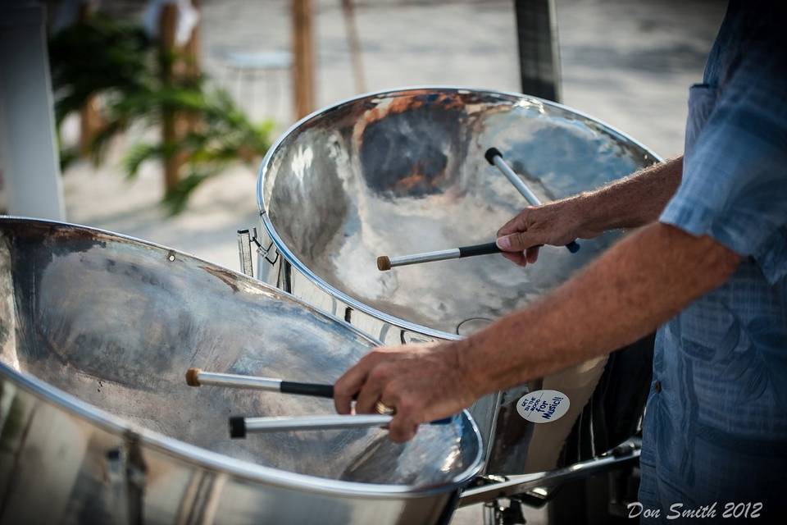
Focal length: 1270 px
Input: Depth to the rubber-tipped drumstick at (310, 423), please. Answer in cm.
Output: 142.9 centimeters
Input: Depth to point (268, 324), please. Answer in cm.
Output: 167.1 centimeters
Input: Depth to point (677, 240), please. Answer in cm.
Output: 134.4 centimeters
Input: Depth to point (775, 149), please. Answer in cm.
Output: 133.4 centimeters
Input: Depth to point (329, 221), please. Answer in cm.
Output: 207.3 centimeters
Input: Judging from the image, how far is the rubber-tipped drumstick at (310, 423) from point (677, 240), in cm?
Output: 45.2 centimeters
